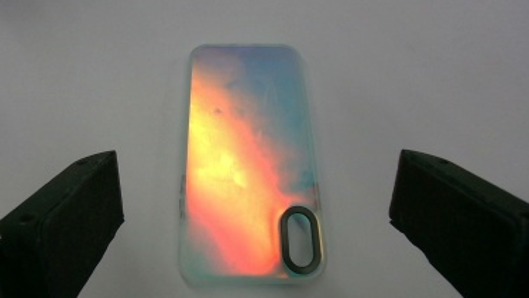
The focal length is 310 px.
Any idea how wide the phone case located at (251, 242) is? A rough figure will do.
7 cm

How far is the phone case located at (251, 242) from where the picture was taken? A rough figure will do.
15 cm

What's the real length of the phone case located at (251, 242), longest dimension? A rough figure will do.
14 cm

